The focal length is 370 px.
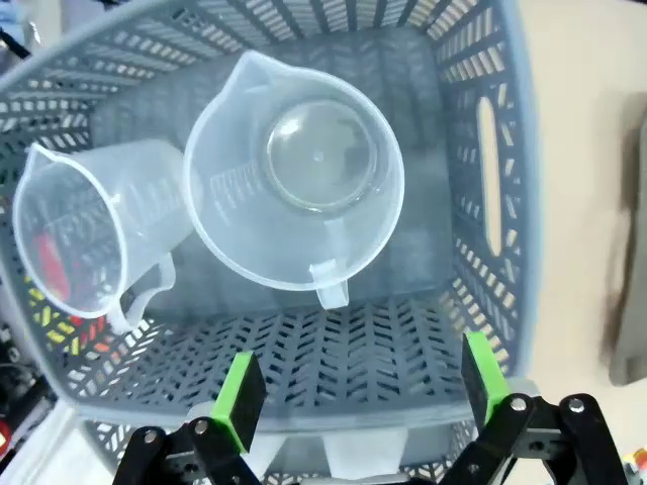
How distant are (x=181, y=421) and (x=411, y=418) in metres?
0.134

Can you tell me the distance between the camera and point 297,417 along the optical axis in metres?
0.185

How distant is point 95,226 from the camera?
0.228 metres

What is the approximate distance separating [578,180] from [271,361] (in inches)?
10.84

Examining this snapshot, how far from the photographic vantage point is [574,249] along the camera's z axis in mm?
266

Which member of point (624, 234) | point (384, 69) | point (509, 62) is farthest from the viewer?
point (624, 234)

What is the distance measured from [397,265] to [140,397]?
210mm

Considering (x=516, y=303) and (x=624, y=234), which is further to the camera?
(x=624, y=234)

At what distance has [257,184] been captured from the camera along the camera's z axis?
0.778ft

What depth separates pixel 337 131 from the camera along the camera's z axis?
0.810 feet

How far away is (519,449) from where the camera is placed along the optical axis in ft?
0.271

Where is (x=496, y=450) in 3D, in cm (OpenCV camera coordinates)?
(4.2, 5.0, 7.4)

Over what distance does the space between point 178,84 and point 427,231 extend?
21.7cm

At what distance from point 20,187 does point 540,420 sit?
10.42 inches

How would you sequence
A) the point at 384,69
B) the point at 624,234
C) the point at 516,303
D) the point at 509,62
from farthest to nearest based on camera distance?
the point at 624,234, the point at 384,69, the point at 516,303, the point at 509,62

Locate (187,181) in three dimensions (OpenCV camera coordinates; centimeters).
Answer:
(-6.0, -2.9, 15.0)

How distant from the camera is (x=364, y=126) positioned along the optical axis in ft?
0.799

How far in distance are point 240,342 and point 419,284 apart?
0.470 feet

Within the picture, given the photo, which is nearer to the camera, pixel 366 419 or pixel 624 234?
pixel 366 419

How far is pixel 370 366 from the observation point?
21.6cm

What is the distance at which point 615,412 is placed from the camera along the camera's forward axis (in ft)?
1.081

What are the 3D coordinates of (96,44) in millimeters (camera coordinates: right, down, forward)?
(-114, -101, 136)
